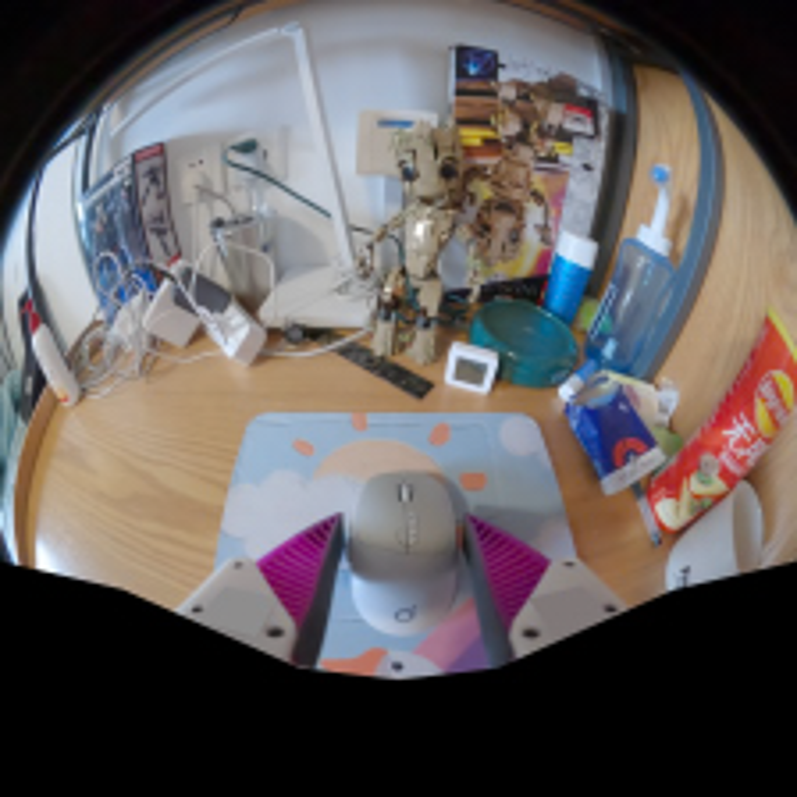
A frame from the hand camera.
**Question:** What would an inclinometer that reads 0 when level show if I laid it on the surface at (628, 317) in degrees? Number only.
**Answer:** 85

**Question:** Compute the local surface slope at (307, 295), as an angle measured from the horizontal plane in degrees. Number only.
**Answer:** 3

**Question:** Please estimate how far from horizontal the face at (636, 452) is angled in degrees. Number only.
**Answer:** 14

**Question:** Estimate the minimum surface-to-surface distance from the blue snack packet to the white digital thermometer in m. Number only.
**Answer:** 0.08

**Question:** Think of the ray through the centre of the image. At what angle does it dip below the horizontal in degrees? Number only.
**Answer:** 48

